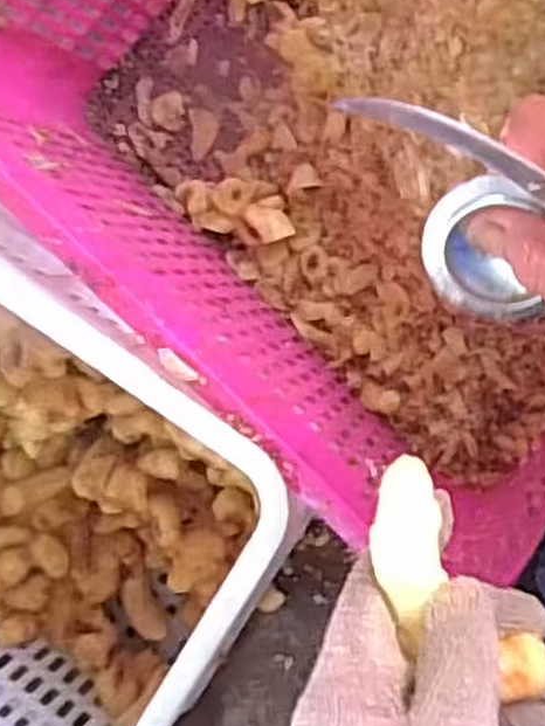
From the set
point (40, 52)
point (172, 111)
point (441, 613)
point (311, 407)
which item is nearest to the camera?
point (441, 613)

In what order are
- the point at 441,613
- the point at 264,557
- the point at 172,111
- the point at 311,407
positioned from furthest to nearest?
the point at 172,111 > the point at 311,407 > the point at 264,557 > the point at 441,613

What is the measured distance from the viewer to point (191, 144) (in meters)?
0.784

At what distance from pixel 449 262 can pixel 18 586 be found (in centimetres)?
57.1

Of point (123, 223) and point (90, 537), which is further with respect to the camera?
point (90, 537)

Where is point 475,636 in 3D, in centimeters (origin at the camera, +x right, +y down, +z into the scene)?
(7.7, 10.1, 34.8)

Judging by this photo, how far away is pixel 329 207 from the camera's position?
0.744 metres

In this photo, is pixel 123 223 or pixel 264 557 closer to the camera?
pixel 264 557

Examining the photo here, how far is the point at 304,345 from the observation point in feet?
2.382

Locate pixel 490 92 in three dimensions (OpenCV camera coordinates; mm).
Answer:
(139, -172, 551)

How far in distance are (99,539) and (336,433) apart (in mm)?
288

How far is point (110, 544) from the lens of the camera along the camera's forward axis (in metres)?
0.815

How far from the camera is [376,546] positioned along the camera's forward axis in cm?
36.5

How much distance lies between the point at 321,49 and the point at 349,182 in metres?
0.113

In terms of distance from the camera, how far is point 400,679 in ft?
1.138

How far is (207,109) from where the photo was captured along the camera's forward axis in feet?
2.551

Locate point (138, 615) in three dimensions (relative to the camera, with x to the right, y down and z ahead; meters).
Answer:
(-0.110, 0.211, 0.828)

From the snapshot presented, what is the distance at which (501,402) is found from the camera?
69.5cm

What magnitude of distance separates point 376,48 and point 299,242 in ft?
0.565

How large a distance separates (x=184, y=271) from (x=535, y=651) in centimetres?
36.9

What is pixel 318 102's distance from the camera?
73.2 cm

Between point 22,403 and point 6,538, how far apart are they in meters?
0.156

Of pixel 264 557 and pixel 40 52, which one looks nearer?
pixel 264 557
